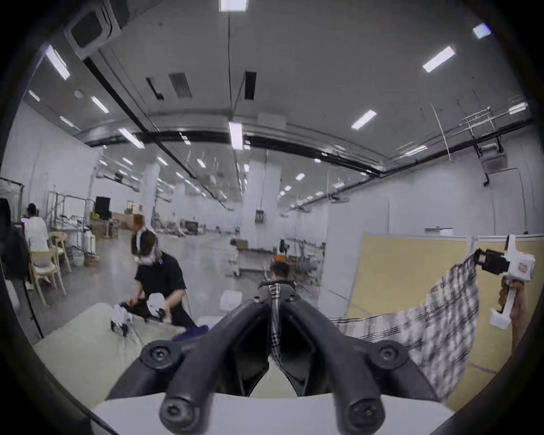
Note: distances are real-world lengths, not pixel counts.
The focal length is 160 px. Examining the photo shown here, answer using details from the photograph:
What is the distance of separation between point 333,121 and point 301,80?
208.1 centimetres

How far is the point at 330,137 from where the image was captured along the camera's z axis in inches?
225.55

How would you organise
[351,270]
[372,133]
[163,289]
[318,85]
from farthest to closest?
[372,133], [318,85], [351,270], [163,289]

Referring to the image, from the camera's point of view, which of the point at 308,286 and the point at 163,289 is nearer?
the point at 163,289

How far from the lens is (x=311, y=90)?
3.593m

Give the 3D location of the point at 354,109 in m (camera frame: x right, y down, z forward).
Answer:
(2.662, -3.513, 3.958)

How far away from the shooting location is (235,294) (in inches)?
100.44

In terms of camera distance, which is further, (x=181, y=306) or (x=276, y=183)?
(x=276, y=183)

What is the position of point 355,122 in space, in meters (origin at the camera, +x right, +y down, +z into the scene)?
(2.972, -3.408, 4.596)

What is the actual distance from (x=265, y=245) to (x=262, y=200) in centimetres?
131.7

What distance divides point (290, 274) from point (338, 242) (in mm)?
2828

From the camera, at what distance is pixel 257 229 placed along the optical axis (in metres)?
4.583

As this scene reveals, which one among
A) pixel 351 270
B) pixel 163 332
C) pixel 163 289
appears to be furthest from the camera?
pixel 351 270

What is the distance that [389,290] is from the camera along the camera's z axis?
0.920 metres

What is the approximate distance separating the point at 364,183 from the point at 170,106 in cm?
819.5

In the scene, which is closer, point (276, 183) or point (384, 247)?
point (384, 247)

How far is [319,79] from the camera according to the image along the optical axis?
10.288ft

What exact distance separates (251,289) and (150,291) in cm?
260.3

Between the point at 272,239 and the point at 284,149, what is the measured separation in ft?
8.590

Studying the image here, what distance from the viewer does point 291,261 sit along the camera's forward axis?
4840mm

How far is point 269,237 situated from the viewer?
4.632 m

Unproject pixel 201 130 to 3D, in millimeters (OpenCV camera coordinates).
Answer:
(-2009, -2477, 3826)

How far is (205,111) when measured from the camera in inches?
140.30
